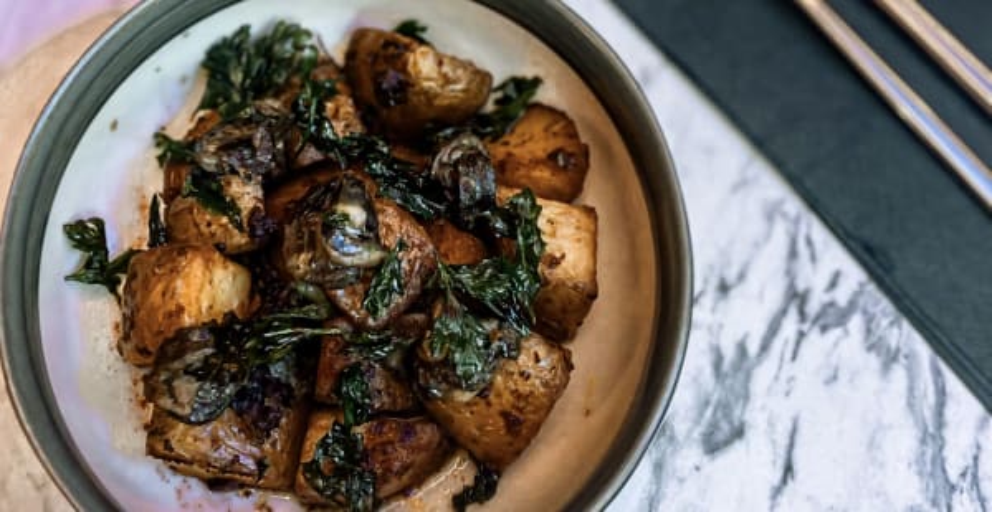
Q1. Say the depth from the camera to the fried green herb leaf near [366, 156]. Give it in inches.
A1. Close to 14.3 inches.

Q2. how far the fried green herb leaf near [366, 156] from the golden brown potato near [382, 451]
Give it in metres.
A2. About 0.077 metres.

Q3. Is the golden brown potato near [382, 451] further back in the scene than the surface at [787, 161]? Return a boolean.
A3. false

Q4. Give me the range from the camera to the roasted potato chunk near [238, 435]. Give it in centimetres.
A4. 34.3 centimetres, roughly.

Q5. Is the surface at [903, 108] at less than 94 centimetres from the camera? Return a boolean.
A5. true

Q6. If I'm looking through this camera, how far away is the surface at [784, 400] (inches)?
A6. 15.9 inches.

